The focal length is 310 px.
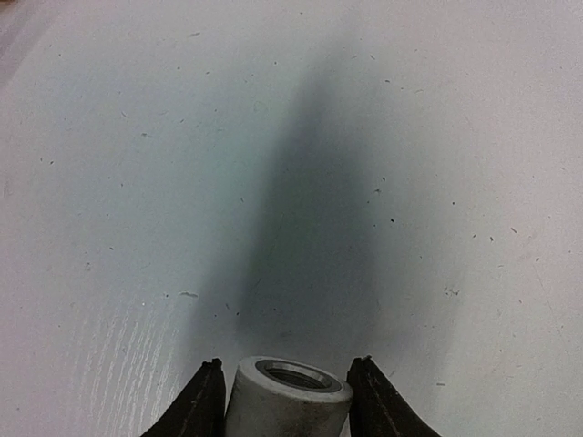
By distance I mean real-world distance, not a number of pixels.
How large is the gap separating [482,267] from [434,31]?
0.135 metres

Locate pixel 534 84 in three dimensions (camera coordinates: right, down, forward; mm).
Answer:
(161, -87, 145)

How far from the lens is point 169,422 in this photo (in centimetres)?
6.0

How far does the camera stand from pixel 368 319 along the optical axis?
0.115 meters

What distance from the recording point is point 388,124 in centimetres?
13.3

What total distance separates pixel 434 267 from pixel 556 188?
0.098m

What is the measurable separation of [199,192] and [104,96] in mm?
77

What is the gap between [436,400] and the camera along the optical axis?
0.352ft

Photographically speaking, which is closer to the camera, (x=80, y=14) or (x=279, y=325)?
(x=279, y=325)

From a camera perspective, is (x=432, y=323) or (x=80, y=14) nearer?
(x=432, y=323)

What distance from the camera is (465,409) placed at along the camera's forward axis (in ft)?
0.347

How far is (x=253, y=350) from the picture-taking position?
11.1 centimetres

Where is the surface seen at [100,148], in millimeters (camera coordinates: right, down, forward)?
(-86, -33, 127)

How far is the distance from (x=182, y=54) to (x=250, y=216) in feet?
0.305

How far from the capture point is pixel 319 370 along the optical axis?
0.345 feet

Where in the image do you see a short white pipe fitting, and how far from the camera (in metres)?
(287, 401), 0.071 metres

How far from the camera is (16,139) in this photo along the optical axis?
0.128 metres

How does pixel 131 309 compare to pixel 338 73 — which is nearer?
pixel 131 309
